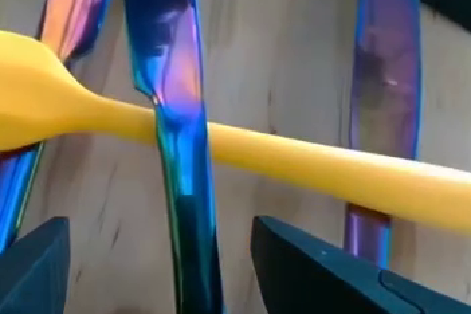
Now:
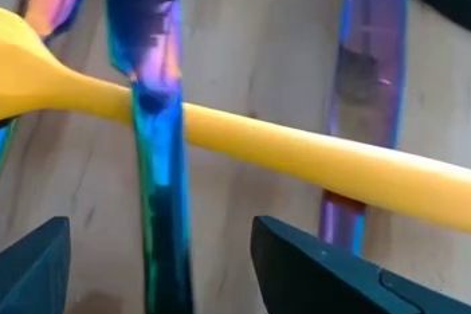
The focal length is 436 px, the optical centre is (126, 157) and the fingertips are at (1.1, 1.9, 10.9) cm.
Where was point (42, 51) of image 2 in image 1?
[64, 75]
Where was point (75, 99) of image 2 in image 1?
[100, 122]
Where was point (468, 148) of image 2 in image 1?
out of view
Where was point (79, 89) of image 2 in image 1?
[103, 111]
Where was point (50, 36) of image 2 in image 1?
[71, 60]
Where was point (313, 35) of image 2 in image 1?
[329, 51]
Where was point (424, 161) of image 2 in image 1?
[440, 170]
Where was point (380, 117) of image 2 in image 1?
[398, 126]
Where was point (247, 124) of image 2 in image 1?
[267, 140]
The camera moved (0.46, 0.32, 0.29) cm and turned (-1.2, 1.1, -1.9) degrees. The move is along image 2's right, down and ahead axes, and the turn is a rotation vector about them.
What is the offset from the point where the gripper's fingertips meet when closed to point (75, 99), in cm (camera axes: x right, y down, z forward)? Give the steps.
In image 1: (100, 122)
Lens distortion: small
With the camera's turn undone = (100, 122) rotated by (1.2, -1.1, 1.9) degrees = (93, 112)
Disparity in x = 93 - 75 = 18 px
Pixels from centre = 93 - 126 = -33 px
Depth = (focal length × move right - pixels from centre × move ahead) / disparity = (436 × 0.46 - (-33) × 0.29) / 18 = (200.56 - (-9.57)) / 18 = 210.13 / 18 = 11.7 cm
Right of the camera = (x - centre x) × depth / focal length = (75 - 126) × 11.7 / 436 = -1.4 cm
Down from the camera = (y - centre y) × depth / focal length = (99 - 157) × 11.7 / 436 = -1.6 cm
Offset = (right, down, depth) - fingertips = (-1.4, -1.6, 11.7) - (1.1, 1.9, 10.9) = (-2.5, -3.5, 0.8) cm
Is that point where the fingertips would close? no
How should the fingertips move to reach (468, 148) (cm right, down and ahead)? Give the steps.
In image 1: out of view, so can't triangulate
Depth by eye ≈ 14.1 cm
Right of the camera = (x - centre x) × depth / focal length = (468 - 126) × 14.1 / 436 = 11.1 cm
Down from the camera = (y - centre y) × depth / focal length = (148 - 157) × 14.1 / 436 = -0.3 cm
Offset = (right, down, depth) - fingertips = (11.1, -0.3, 14.1) - (1.1, 1.9, 10.9) = (10.0, -2.2, 3.2) cm
Is that point where the fingertips would close? no
